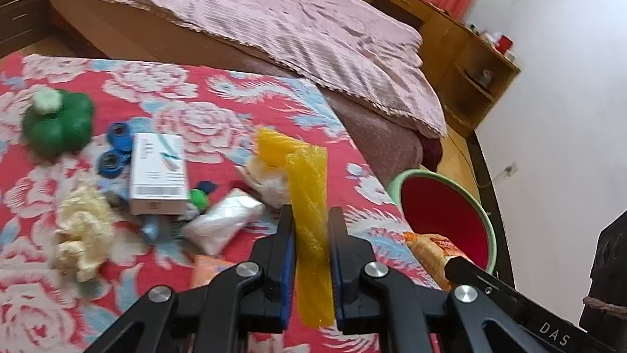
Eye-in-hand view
I'm curious how wide the white plastic wrapper at pixel x=213, y=228 is. [centimeters] -> ~3.0 centimetres
Give the depth of the white plastic wrapper at pixel x=213, y=228 relative to the camera. [centimeters] -> ~21.7 centimetres
